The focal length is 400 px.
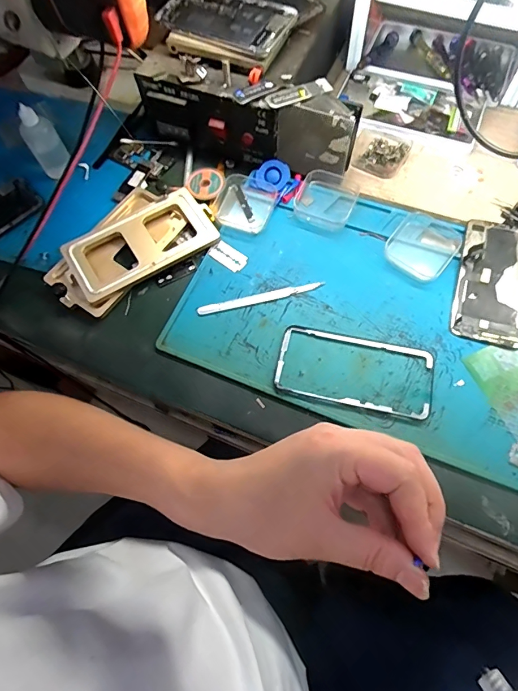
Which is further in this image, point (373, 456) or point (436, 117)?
point (436, 117)

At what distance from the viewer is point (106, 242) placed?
43.5 cm

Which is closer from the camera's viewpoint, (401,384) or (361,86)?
(401,384)

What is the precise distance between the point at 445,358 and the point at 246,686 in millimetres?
326

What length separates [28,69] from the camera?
1.807ft

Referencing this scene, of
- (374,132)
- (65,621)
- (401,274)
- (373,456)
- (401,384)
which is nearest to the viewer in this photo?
(373,456)

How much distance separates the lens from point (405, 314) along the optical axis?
0.397 metres

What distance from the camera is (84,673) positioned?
234 millimetres

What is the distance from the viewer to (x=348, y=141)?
1.370 ft

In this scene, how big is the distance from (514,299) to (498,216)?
11.2 centimetres

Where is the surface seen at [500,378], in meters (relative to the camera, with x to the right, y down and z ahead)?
(0.220, 0.030, 0.365)

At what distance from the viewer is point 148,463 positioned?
0.795 ft

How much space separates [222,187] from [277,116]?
95mm

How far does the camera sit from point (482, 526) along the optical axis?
1.052 feet

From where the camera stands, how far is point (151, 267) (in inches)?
16.44

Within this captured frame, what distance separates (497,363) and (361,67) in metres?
0.417

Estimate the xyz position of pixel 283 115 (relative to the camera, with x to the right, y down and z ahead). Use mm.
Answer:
(25, -234, 407)

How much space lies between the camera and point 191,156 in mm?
484

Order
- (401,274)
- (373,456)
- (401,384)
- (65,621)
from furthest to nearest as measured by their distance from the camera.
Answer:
(401,274) → (401,384) → (65,621) → (373,456)

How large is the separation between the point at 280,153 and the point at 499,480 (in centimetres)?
38.7

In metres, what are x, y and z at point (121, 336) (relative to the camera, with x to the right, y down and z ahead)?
(-0.137, -0.009, 0.400)

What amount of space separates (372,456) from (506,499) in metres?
0.198

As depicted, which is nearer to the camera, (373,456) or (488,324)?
(373,456)
